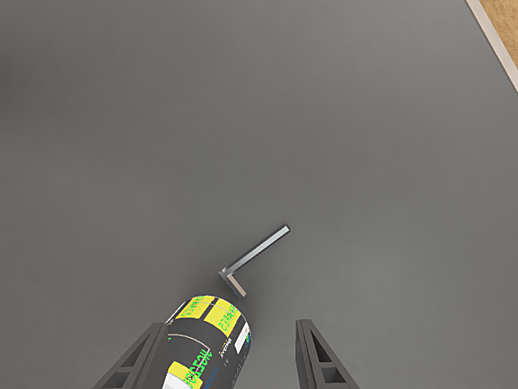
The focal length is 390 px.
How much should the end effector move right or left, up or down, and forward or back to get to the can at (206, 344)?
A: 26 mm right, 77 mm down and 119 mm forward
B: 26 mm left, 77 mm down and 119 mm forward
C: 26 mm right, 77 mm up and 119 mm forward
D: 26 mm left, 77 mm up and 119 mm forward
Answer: B
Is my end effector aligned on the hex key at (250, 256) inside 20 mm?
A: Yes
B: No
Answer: B
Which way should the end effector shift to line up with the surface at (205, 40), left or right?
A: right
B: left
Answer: B
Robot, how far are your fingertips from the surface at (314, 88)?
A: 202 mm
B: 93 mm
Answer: A
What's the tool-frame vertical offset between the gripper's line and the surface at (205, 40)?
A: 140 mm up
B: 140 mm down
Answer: A
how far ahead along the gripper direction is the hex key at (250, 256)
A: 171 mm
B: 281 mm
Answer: A
